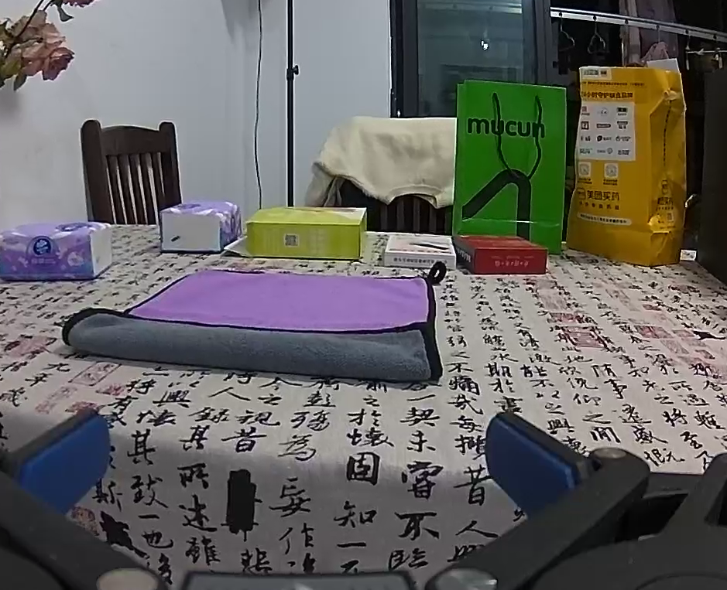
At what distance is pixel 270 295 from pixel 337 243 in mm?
226

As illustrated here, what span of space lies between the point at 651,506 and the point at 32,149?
3.936 ft

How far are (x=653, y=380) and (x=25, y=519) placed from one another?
43.7 centimetres

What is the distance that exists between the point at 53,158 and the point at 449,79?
1.735 metres

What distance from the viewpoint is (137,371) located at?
0.399 meters

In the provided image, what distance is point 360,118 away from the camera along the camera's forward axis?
172.3 cm

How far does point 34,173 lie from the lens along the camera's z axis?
100.8 centimetres

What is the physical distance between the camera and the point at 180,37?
1.597m

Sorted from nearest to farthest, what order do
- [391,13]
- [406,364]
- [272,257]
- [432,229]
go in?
1. [406,364]
2. [272,257]
3. [432,229]
4. [391,13]

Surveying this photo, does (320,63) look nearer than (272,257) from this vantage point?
No

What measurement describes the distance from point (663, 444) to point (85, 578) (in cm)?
33.8

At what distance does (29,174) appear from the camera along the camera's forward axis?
0.996m

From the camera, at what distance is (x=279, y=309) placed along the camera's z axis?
1.781ft

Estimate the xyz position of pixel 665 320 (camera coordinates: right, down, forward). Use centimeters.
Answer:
(32.1, 2.8, 55.0)

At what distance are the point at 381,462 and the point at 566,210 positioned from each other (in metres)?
0.748

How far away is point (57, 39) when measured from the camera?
65.9cm

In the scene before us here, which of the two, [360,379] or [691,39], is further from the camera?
[691,39]

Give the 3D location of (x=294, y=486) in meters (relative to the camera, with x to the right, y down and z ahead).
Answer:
(-0.036, 0.103, 0.296)

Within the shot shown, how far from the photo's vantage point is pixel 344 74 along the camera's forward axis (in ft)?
7.223

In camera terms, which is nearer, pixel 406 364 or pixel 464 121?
pixel 406 364

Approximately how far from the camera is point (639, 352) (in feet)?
1.503

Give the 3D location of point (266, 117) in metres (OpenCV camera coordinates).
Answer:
(-0.359, -0.671, 2.085)

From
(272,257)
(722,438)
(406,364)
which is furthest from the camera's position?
(272,257)
